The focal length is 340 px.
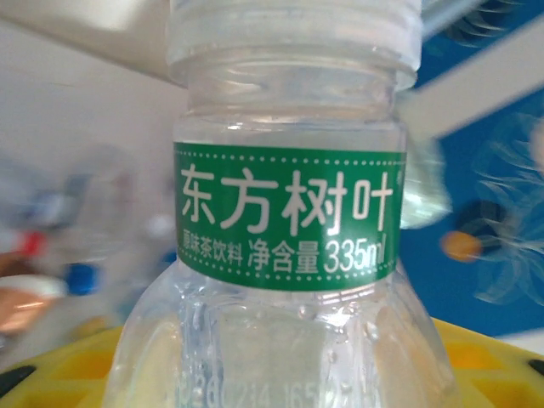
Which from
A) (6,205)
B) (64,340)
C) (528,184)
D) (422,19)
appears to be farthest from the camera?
(422,19)

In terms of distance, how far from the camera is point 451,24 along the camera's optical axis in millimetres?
694

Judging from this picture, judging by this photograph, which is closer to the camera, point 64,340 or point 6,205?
point 6,205

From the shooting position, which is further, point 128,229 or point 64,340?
point 128,229

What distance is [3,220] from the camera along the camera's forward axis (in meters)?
0.280

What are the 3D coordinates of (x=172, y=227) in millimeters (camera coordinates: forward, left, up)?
(398, 120, -28)

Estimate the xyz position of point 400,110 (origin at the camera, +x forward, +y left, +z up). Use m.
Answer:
(0.752, -0.290, 0.209)

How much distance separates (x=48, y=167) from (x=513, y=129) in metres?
0.764

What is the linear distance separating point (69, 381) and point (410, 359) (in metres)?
0.068

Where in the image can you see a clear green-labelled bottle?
[290,222]

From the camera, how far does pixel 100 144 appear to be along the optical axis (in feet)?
1.390

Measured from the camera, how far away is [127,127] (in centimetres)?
47.2

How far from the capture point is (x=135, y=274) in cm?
36.3

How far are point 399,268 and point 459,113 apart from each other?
1.160 ft

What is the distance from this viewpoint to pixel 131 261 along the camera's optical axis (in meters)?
0.388

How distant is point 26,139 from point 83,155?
0.058m

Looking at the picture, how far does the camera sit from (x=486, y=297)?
2.150 ft

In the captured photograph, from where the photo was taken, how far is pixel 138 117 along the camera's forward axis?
0.495m
